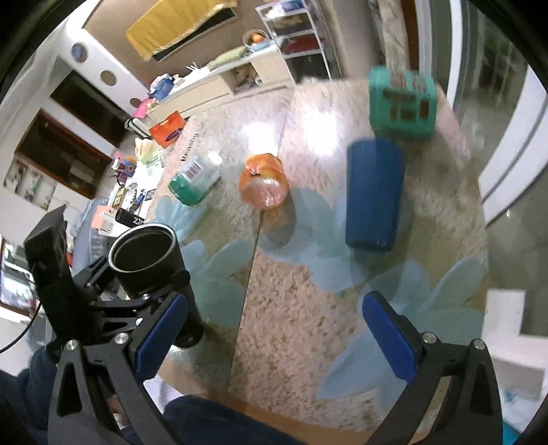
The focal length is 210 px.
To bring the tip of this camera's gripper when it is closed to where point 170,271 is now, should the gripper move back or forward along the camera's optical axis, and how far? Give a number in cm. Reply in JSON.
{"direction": "forward", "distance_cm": 3.7}

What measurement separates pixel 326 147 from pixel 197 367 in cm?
40.0

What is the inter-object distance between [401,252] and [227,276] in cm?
23.5

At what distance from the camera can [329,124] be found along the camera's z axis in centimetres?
31.0

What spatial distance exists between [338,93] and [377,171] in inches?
9.84

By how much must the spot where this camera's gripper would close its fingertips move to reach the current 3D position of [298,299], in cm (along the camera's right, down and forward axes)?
(2.6, 4.3, 11.7)

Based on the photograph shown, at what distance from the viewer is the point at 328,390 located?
0.633 feet

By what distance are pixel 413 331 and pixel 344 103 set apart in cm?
37.4

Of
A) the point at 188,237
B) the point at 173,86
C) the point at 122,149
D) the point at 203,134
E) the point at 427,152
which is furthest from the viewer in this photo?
the point at 122,149

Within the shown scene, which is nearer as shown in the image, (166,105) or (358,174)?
(358,174)

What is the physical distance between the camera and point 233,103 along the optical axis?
1.458ft

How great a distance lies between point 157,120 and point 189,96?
0.644 m

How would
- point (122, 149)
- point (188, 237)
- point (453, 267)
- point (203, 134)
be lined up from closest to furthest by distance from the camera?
point (453, 267) → point (188, 237) → point (203, 134) → point (122, 149)

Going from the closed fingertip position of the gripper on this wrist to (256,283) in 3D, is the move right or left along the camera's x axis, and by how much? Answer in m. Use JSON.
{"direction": "left", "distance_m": 0.027}

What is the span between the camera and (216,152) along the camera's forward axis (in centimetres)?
39.7

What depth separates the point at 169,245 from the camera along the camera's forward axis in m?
0.203

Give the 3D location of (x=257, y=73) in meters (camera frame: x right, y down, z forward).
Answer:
(-0.170, -1.436, 1.493)

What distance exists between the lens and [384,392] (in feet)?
0.546

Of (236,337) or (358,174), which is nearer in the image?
(358,174)

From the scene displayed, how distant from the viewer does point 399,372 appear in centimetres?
6.2

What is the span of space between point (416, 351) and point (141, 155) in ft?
4.196

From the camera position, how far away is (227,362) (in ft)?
0.824

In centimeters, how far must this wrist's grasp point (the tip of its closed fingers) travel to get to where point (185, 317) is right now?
5.9

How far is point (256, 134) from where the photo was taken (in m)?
0.368

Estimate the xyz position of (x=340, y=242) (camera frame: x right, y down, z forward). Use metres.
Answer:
(0.079, 0.011, 0.248)

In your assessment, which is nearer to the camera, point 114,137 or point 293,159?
point 293,159

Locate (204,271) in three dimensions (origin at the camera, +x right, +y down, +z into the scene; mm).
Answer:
(-112, 60, 314)
